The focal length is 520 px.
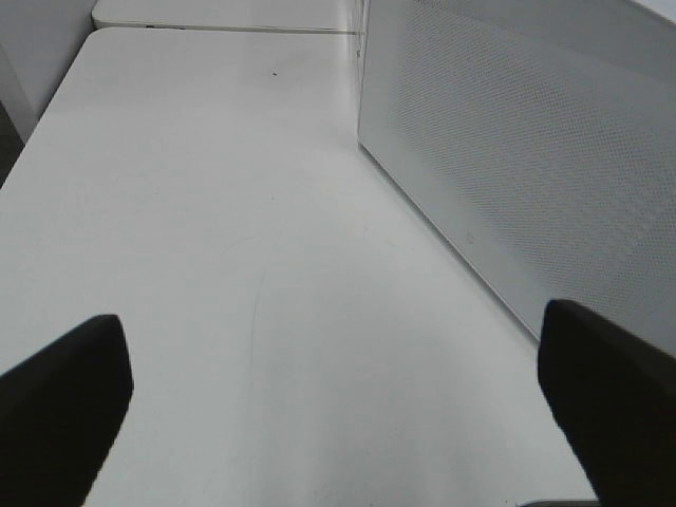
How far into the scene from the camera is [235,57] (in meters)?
0.66

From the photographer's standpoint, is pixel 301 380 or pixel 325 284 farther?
pixel 325 284

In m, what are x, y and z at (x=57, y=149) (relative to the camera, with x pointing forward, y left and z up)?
(0.533, 0.282, 0.082)

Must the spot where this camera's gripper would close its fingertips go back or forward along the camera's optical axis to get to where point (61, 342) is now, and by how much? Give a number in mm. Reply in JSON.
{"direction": "back", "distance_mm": 19}

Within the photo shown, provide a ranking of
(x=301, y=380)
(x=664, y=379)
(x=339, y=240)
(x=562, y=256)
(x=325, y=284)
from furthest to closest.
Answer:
(x=339, y=240) > (x=325, y=284) > (x=301, y=380) > (x=562, y=256) > (x=664, y=379)

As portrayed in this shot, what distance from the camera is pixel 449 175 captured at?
0.43 m

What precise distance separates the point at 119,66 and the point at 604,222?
568 millimetres

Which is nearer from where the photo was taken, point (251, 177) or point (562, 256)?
point (562, 256)

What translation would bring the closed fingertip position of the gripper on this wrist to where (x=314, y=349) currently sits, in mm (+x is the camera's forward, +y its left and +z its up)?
(270, 16, -57)

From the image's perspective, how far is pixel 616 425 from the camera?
9.4 cm

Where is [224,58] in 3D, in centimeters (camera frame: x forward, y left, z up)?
(65.5, 14.0, 21.5)

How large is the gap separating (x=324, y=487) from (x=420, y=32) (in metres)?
0.33

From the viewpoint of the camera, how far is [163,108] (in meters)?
0.58

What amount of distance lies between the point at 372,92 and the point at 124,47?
36.5 cm

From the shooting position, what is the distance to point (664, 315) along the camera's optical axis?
0.29 m

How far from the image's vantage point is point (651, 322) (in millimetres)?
300

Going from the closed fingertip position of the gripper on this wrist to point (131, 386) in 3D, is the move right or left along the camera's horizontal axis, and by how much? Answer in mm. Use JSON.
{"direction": "left", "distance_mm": 48}

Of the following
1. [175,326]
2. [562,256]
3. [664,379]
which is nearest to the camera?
[664,379]

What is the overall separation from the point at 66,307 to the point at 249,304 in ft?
0.46

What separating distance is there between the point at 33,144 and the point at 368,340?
401mm

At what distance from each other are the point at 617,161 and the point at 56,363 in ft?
0.93

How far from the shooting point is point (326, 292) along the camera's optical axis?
0.43m

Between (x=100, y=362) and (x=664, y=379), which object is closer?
(x=664, y=379)

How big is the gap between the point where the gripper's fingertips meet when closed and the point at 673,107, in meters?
0.22

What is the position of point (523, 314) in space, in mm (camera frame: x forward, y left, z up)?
(408, -146, -65)

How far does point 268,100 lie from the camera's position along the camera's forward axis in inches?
23.58

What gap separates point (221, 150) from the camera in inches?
21.25
